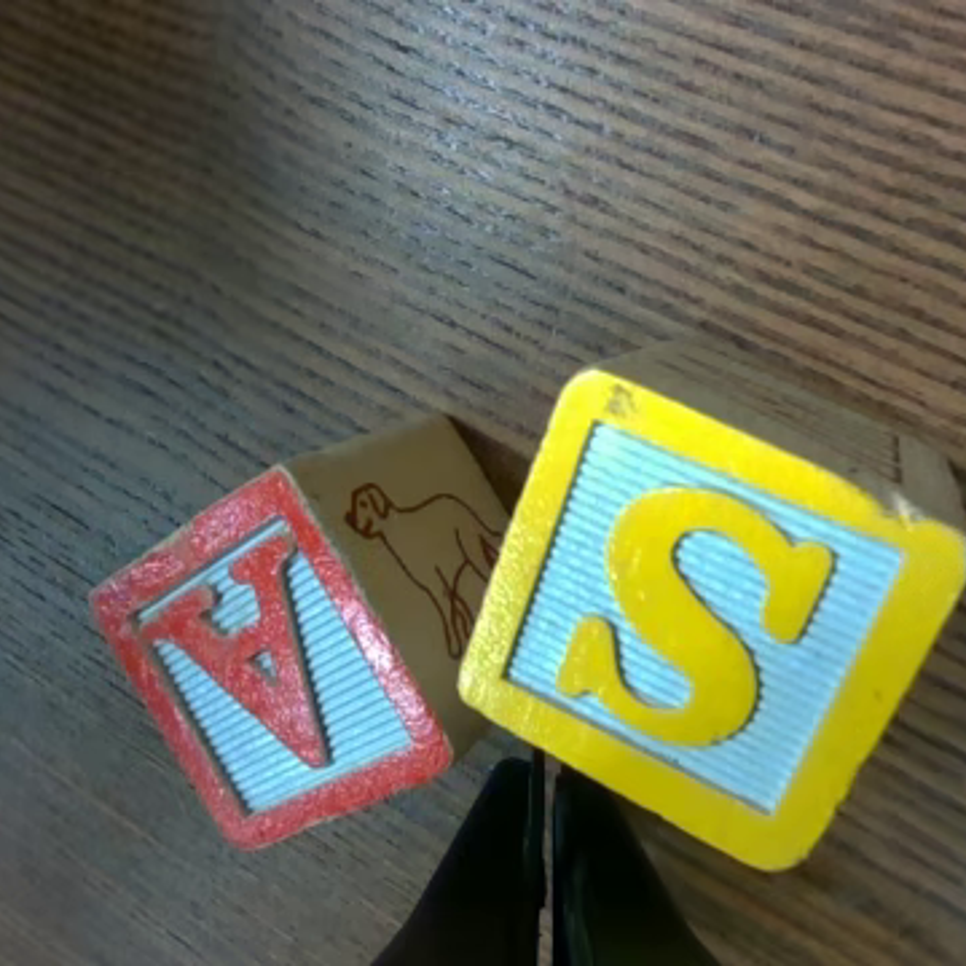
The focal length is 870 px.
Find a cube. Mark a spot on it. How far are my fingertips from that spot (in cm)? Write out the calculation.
Where the fingertips would meet: pixel (545, 800), depth ≈ 9.5 cm
Cube: pixel (736, 564), depth ≈ 6.0 cm
Ahead = object depth − fingertip depth = 6.0 − 9.5 = -3.5 cm
Right of the fingertips ≈ 1.3 cm
Down from the fingertips ≈ -2.9 cm
Straight-line distance = √(ahead² + right² + down²) = √((-3.5)² + 1.3² + (-2.9)²) = 4.7 cm
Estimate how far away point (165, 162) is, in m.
0.105
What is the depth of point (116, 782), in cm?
13.2
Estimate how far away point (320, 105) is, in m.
0.096
